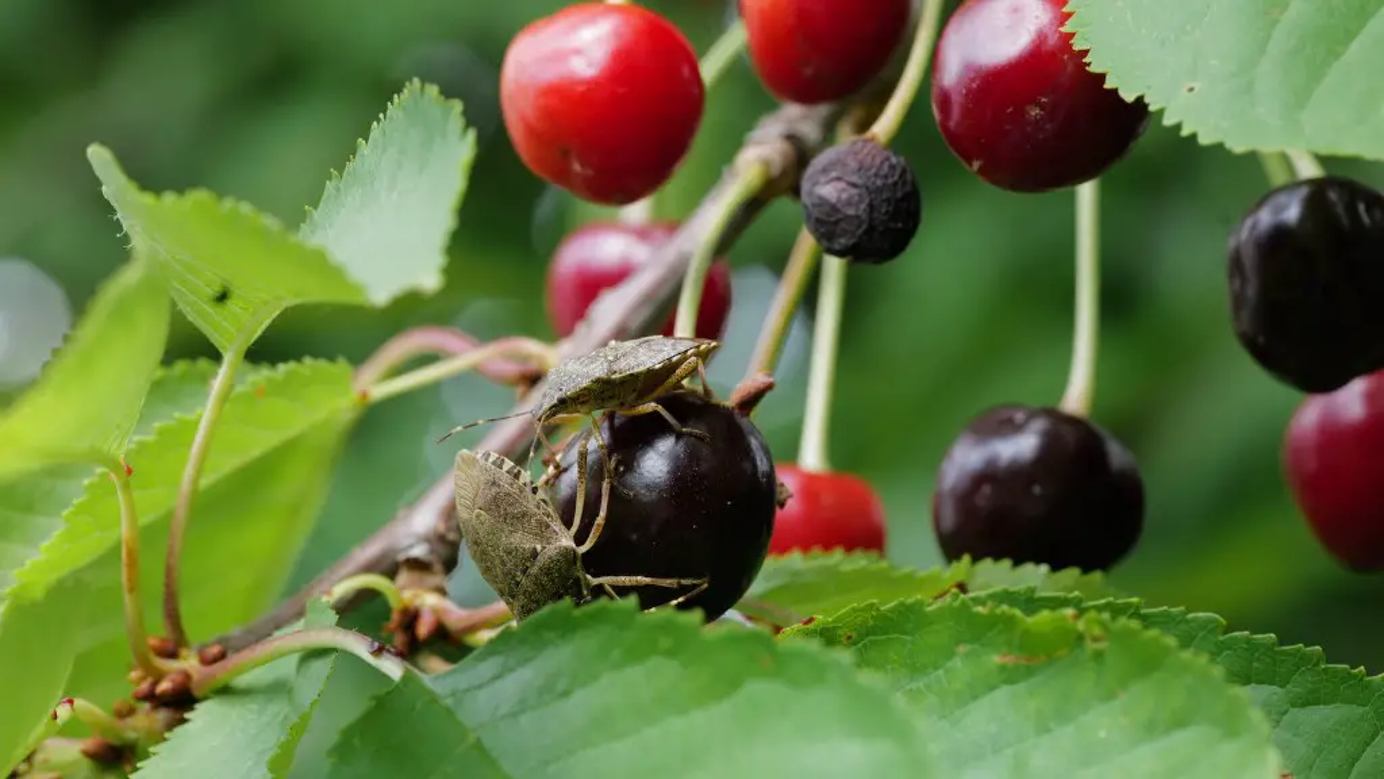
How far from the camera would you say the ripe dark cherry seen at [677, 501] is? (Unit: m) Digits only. 0.157
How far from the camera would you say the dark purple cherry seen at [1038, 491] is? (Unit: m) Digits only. 0.201
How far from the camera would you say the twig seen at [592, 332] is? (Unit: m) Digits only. 0.204
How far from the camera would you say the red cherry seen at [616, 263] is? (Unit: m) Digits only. 0.238
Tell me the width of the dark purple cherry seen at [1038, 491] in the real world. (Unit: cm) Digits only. 1.9
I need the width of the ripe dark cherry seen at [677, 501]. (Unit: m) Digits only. 0.016
